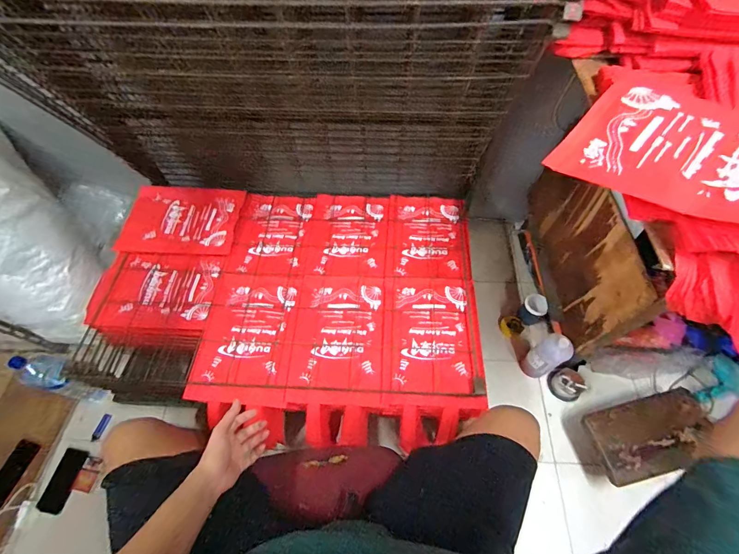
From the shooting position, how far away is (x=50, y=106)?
821 millimetres

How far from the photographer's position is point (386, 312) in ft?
3.24

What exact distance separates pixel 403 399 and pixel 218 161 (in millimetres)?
923

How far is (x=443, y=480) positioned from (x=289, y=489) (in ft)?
0.93

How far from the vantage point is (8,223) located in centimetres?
112.2

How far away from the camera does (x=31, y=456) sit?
1.18 m

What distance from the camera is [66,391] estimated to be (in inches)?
48.48

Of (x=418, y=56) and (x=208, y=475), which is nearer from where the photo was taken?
(x=208, y=475)

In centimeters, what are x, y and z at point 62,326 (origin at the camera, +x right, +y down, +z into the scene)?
(-111.1, 17.8, 128.2)

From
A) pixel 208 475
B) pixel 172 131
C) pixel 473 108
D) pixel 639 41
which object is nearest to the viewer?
pixel 208 475

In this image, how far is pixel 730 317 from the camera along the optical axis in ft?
1.45

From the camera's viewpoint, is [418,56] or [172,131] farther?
[172,131]

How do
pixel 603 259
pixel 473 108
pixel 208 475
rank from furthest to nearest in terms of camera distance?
pixel 603 259 → pixel 473 108 → pixel 208 475

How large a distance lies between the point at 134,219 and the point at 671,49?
145.7 centimetres

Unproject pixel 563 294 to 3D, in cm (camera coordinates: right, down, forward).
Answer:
(62.9, 5.6, 114.7)

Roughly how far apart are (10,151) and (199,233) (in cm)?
68.1

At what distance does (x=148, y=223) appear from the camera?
1168mm

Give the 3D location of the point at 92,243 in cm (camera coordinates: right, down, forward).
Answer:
(-111.6, -13.5, 142.8)

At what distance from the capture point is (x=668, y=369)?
3.945ft

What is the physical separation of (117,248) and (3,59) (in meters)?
0.58

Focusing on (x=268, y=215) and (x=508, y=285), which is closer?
(x=268, y=215)

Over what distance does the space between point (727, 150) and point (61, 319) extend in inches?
71.55

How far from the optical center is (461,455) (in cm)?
63.0
